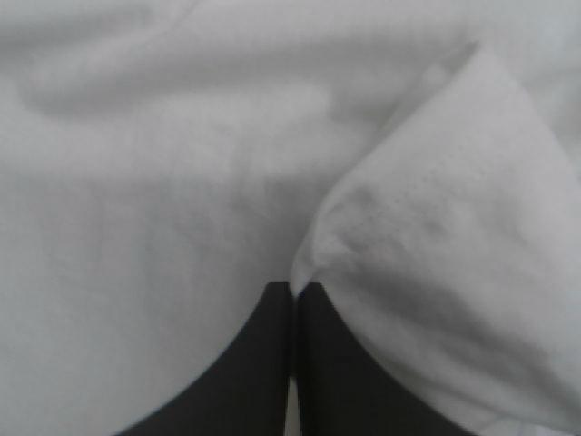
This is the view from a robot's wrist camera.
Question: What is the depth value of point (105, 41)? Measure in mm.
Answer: 140 millimeters

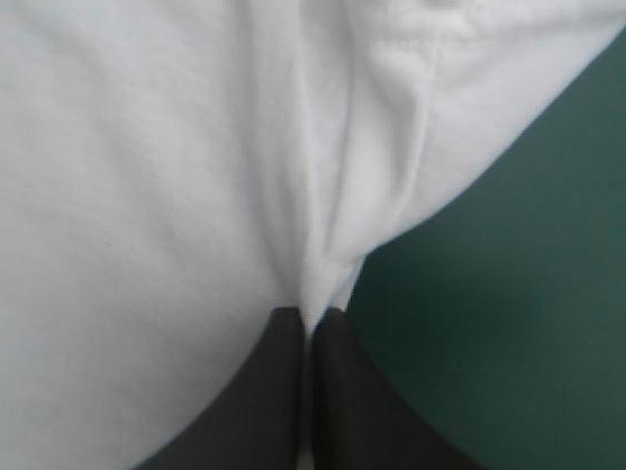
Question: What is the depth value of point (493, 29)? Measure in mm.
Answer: 125 millimeters

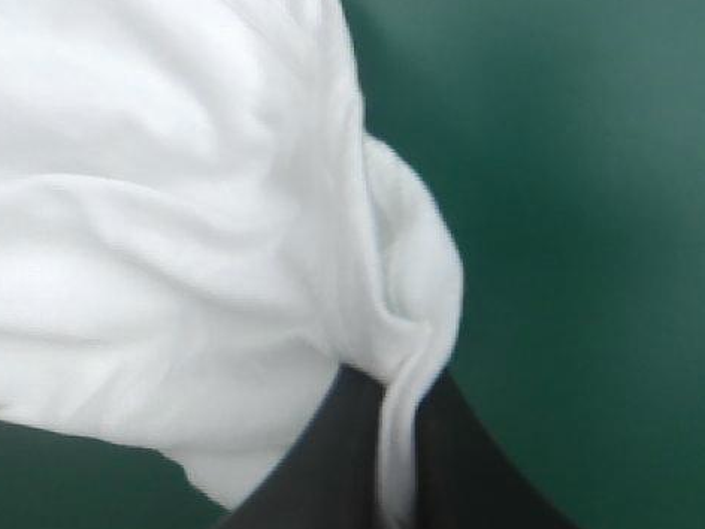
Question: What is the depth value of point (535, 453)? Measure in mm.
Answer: 199 millimeters

